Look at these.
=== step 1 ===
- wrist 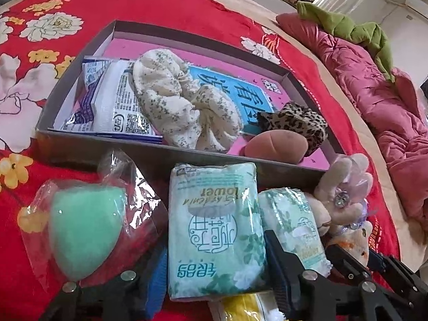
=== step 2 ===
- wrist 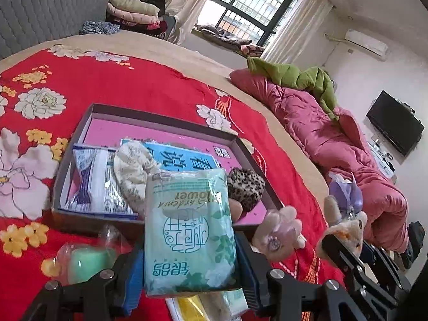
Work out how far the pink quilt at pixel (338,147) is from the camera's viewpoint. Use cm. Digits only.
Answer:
66.4
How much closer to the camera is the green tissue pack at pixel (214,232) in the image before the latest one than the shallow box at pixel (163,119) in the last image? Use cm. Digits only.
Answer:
23.7
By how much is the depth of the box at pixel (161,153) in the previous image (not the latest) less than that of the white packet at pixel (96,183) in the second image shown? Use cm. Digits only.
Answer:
5.2
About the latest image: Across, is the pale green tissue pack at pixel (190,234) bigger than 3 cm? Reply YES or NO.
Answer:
YES
